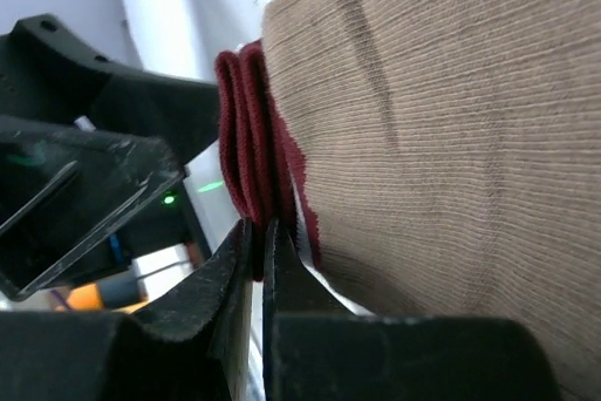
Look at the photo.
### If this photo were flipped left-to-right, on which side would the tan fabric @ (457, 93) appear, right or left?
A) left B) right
A

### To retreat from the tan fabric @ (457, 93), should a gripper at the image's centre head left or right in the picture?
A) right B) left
B

